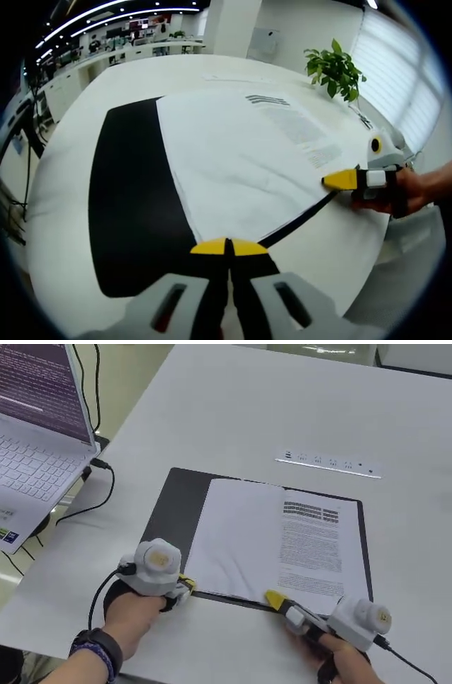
distance from camera to the blank page at (233, 156) = 18.5 cm
distance from camera to the potted plant at (335, 67) = 49.6 cm
distance from camera to the point at (295, 73) = 101.3 cm
distance from camera to the point at (182, 93) = 28.9 cm
distance from camera to the point at (280, 66) = 236.2 cm
distance from camera to the point at (177, 125) = 20.9 cm
the potted plant at (335, 67) to the blank page at (233, 156) dist = 84.7 cm
